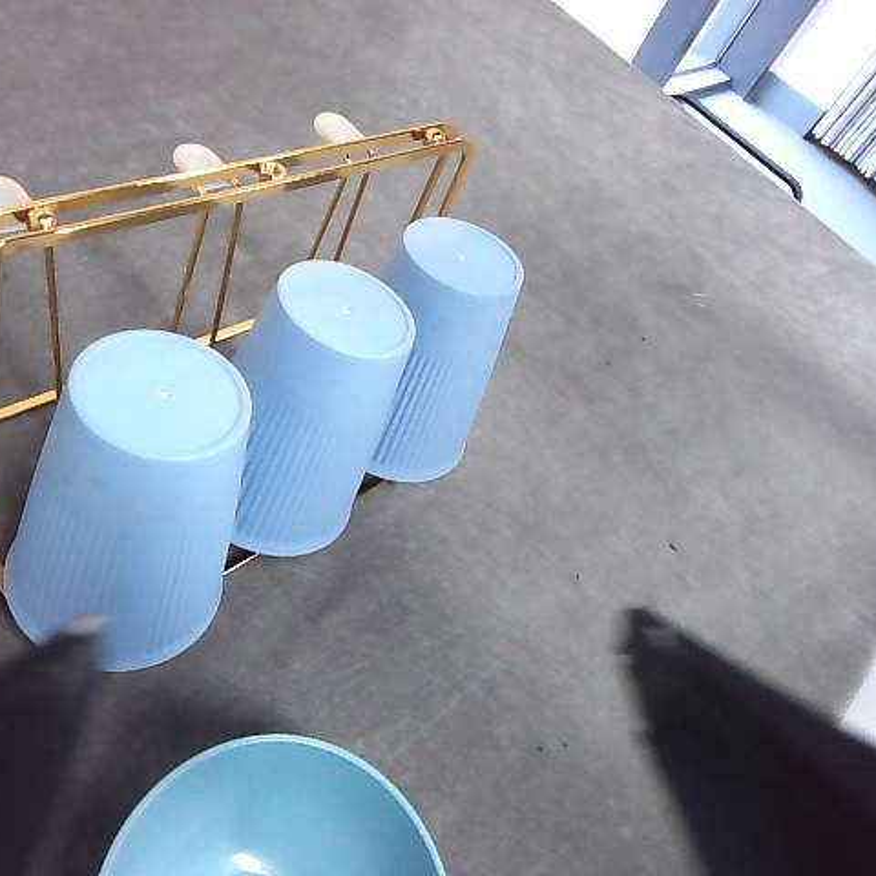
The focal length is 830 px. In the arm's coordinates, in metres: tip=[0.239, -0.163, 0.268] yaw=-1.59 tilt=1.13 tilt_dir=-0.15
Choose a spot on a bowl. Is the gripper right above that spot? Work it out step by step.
Bowl: pixel (269, 811)
Where the gripper would land: below the picture
Error right in the picture ~ 0.023 m
Error up in the picture ~ 0.050 m
Picture right, in the arm's axes = (cos(yaw), sin(yaw)) = (cos(-1.59), sin(-1.59)) = (-0.019, -1.000)
Picture up, in the arm's axes = (-sin(yaw), cos(yaw)) = (1.000, -0.019)
Move = error right * picture right + error up * picture up = 0.023 * (-0.019, -1.000) + 0.050 * (1.000, -0.019) = (0.050, -0.024) m
Target = tip + move = (0.239, -0.163) + (0.050, -0.024) = (0.289, -0.187) m
Length of the move = sqrt(0.050**2 + (-0.024)**2) = 0.055 m
Lined up (within 0.02 m)? 0.055 >= 0.02, so no
